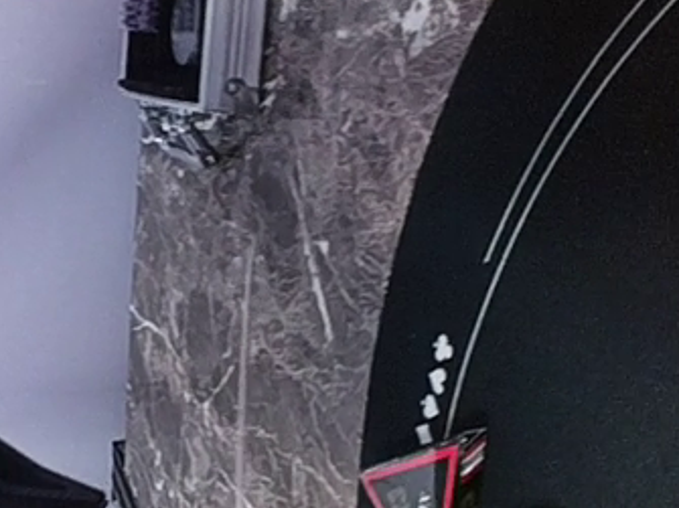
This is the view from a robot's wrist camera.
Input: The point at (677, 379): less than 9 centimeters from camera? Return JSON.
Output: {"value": false}
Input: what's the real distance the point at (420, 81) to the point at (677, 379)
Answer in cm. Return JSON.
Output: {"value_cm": 13.8}
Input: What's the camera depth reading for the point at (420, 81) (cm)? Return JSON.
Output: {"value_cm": 24.3}
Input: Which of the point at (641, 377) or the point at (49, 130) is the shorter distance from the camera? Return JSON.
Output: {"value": "point at (641, 377)"}
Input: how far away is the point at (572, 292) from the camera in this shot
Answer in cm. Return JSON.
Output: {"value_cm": 18.1}
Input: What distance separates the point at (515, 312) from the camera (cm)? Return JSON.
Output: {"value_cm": 20.0}
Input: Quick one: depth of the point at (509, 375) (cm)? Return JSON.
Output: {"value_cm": 20.2}
